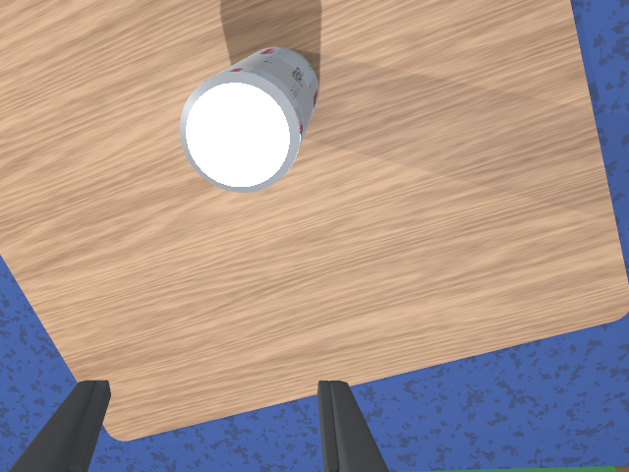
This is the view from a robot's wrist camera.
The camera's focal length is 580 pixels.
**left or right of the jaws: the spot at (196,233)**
left

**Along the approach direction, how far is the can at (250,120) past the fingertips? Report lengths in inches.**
6.1

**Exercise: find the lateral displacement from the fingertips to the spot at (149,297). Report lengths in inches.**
left by 3.3

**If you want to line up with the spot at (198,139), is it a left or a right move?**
left

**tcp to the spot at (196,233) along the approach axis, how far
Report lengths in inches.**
10.9

